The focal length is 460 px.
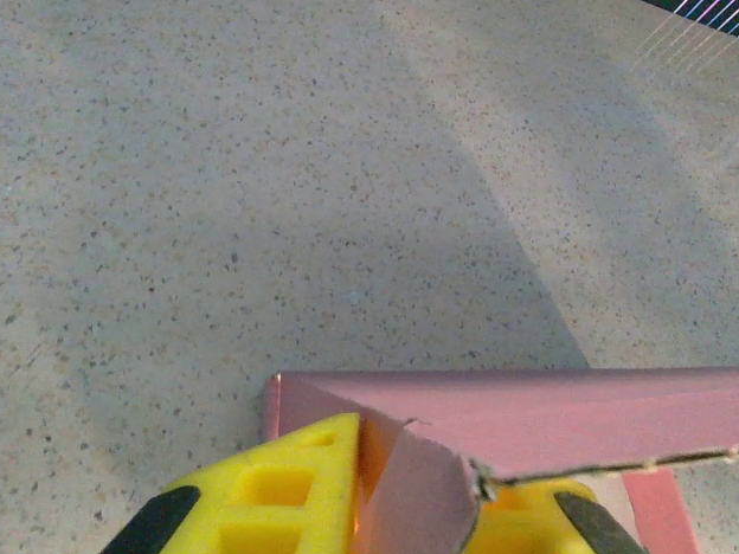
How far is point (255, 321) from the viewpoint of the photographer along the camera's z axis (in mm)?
221

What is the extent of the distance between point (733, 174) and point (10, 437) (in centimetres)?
57.1

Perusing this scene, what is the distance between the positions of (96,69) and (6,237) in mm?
111

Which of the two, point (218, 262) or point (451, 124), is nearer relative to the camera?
point (218, 262)

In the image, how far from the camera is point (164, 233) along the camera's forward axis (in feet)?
0.738

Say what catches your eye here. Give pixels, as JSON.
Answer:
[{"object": "lid panel", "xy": [559, 405]}]

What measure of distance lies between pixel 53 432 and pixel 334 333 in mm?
122

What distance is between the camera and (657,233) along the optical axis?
0.355m

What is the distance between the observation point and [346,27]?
0.337 meters

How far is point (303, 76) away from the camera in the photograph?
0.989 feet

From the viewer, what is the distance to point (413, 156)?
303mm

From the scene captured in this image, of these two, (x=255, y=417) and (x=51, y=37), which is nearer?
(x=255, y=417)

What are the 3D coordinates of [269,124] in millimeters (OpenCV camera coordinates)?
(-60, -91, 275)

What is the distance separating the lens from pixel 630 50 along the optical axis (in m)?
0.473

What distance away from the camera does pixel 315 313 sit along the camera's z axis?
9.19 inches

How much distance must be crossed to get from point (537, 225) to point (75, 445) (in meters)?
0.285

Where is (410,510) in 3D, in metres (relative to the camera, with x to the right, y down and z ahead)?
(0.006, 0.032, 0.064)

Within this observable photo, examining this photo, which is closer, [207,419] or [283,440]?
[283,440]
